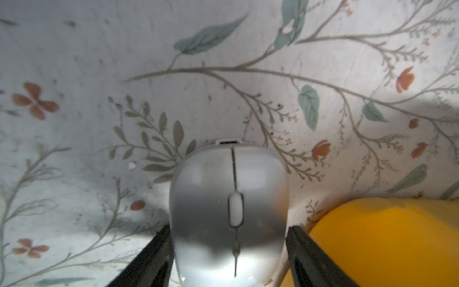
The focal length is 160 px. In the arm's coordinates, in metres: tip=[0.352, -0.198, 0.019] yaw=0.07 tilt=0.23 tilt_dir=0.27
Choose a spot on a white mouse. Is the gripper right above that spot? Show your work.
White mouse: pixel (228, 199)
Going straight down, the gripper lands at: (228, 234)
Error right in the image: about -0.002 m
Error up in the image: about 0.031 m
Image right, in the arm's axes = (cos(yaw), sin(yaw)) = (cos(0.07), sin(0.07)) = (0.998, 0.070)
Image up, in the arm's axes = (-sin(yaw), cos(yaw)) = (-0.070, 0.998)
Move = error right * image right + error up * image up = -0.002 * (0.998, 0.070) + 0.031 * (-0.070, 0.998) = (-0.004, 0.031) m
Goal = tip + move = (0.352, -0.198) + (-0.004, 0.031) = (0.348, -0.167) m
Length of the move = sqrt((-0.004)^2 + 0.031^2) = 0.031 m
Lined up (within 0.02 m)? 0.031 >= 0.02, so no
